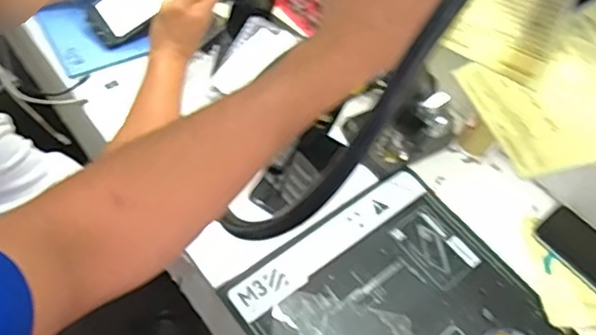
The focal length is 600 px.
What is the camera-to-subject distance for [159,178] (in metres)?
0.38

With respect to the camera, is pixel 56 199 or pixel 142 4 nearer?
pixel 56 199

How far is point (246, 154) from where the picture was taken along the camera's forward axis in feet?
1.38

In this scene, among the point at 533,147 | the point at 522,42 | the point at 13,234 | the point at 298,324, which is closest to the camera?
the point at 13,234

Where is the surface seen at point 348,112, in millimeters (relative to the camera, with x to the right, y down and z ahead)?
(70, -82, 907)

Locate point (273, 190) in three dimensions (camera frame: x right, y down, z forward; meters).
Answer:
(-0.054, 0.045, 1.233)

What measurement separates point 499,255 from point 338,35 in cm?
50.9

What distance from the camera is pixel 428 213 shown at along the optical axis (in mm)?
850

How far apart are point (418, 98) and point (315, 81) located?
0.39 metres

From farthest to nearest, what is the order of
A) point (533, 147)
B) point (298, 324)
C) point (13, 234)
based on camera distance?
point (298, 324) > point (533, 147) > point (13, 234)

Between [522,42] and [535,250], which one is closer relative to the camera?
[522,42]

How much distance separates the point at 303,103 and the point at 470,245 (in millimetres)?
483

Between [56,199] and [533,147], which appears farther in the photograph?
[533,147]

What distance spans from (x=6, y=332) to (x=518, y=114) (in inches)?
16.15

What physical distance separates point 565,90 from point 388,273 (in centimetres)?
37.6

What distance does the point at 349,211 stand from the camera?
821 mm

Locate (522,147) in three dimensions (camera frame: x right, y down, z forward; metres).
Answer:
(0.177, -0.018, 0.530)

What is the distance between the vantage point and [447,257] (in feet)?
2.71

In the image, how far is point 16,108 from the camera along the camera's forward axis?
103.2 centimetres

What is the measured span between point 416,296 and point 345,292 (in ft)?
0.29

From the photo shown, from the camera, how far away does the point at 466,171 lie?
3.004 ft

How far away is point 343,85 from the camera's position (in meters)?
0.45

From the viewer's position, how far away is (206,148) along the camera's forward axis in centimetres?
39.9
